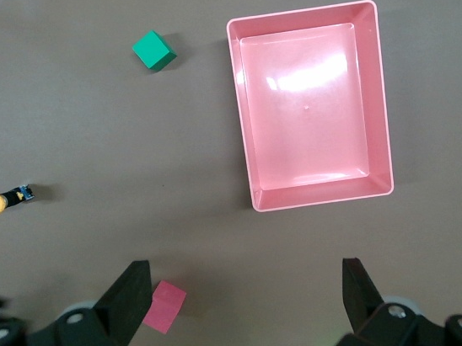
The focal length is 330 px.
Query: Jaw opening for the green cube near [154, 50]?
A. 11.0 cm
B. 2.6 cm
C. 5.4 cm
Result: C.
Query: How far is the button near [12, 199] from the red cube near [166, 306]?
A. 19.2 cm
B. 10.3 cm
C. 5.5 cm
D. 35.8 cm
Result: D.
